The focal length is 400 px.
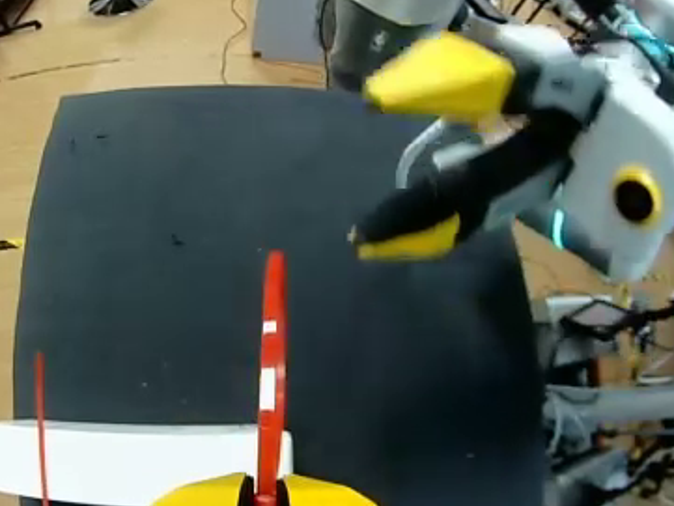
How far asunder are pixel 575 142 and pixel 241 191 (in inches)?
15.39

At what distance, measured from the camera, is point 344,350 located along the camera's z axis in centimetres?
43.9

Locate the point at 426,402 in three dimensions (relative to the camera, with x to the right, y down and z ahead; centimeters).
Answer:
(11.3, 17.5, 44.5)

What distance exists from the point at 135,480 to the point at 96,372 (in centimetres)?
15.9

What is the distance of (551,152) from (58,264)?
1.560 feet

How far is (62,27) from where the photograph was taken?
1.428 m

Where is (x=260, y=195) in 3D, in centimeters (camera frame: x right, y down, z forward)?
(-9.3, -7.3, 48.1)

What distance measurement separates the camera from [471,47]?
0.366 ft

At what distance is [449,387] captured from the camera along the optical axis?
0.460 metres

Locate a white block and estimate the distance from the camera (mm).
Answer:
[101,460], 234 mm

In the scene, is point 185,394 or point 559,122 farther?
point 185,394

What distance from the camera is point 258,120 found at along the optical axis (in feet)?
1.726

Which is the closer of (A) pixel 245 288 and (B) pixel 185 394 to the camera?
(B) pixel 185 394

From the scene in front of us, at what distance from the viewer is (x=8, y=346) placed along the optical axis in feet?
2.971

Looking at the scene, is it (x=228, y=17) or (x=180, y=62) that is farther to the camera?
(x=228, y=17)

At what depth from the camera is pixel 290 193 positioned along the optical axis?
19.48 inches

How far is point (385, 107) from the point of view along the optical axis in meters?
0.103

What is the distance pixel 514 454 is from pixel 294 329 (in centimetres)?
35.2

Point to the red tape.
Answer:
[273,387]
